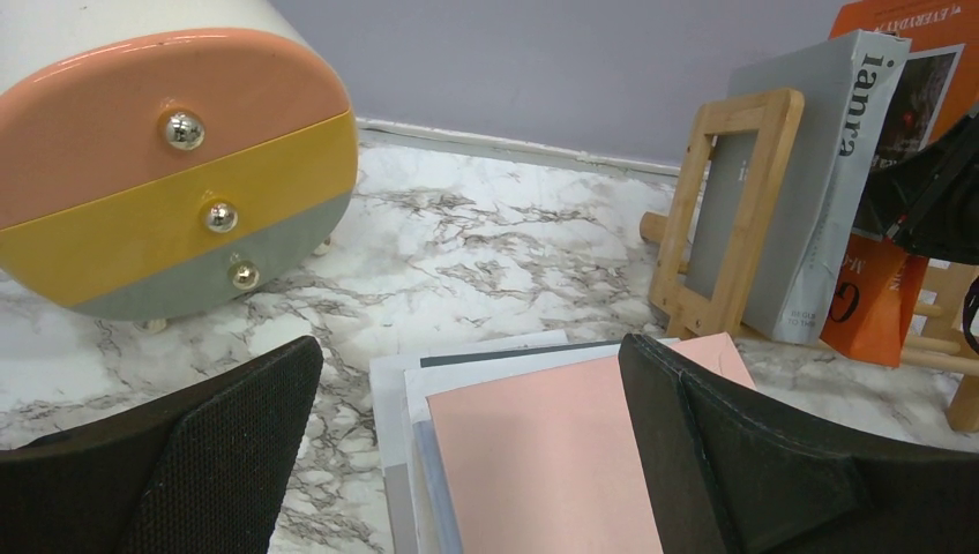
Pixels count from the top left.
<question>If one sentence says the grey book at [844, 72] is not left of centre and another says the grey book at [844, 72] is not right of centre, which sentence is wrong, the first or the second?
A) the first
B) the second</question>
<answer>B</answer>
<question>Someone directly in front of the camera, looking back at it, wants to face the orange book at [936, 95]. Should they turn right or left?
A) right
B) left</question>
<answer>B</answer>
<question>Suppose the grey book at [844, 72] gets nudged to the right in the picture; would it end up more centred?
A) yes
B) no</question>
<answer>B</answer>
